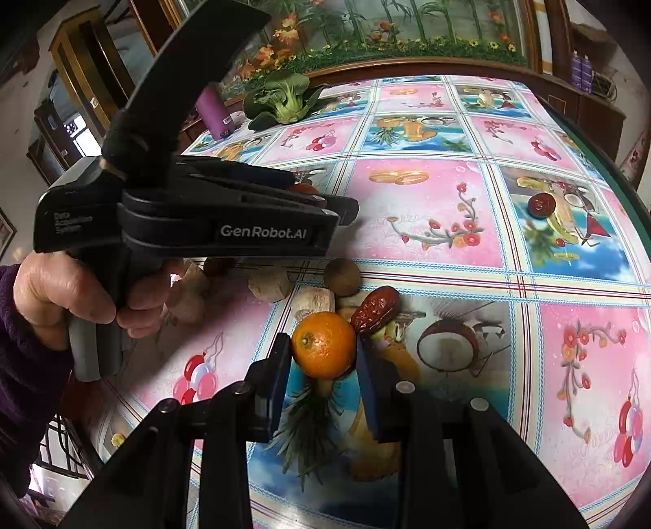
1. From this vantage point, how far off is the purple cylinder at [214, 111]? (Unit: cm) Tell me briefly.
Roughly 42.4 cm from the viewpoint.
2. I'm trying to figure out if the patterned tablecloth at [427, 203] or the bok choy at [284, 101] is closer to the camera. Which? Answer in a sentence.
The patterned tablecloth is closer.
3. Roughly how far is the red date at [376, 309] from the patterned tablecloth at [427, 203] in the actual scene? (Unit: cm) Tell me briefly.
Best guess: 10.2 cm.
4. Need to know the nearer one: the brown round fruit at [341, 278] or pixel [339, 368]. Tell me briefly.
Pixel [339, 368].
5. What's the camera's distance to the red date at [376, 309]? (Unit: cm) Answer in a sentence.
I'd estimate 12.2 cm.
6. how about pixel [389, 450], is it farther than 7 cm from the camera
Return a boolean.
true
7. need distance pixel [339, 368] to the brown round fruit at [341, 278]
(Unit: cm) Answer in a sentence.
It's about 4.9 cm.
